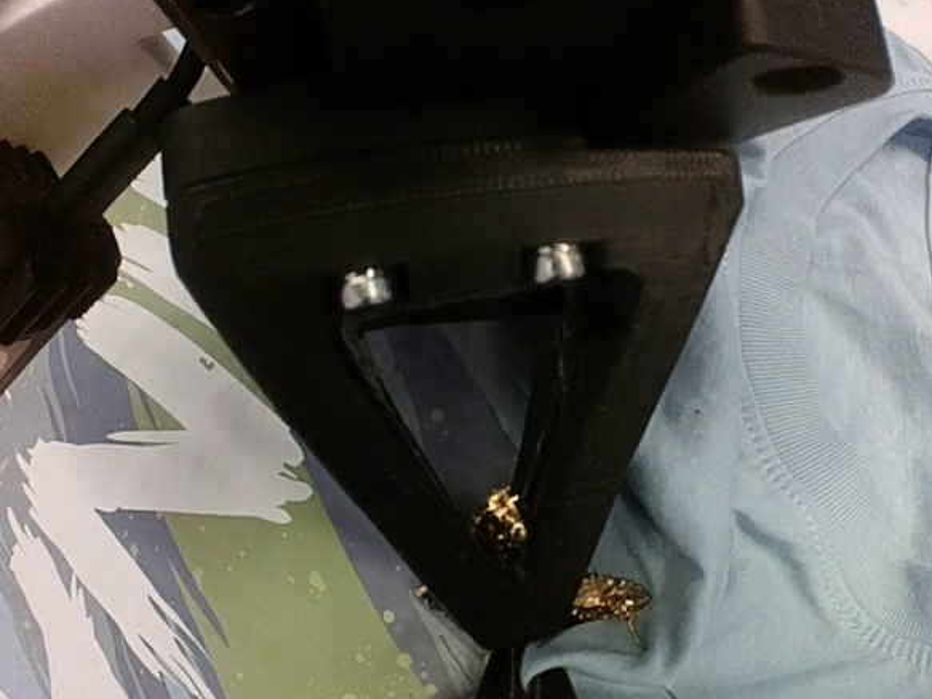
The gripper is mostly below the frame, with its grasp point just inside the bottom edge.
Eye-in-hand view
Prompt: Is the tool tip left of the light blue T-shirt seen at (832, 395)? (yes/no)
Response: yes

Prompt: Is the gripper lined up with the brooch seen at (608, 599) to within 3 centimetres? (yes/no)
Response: yes

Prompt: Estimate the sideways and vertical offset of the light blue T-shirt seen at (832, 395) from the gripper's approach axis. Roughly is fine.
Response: 7 centimetres to the right, then 4 centimetres up

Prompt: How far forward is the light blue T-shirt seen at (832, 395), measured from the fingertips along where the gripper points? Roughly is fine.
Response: 4 centimetres

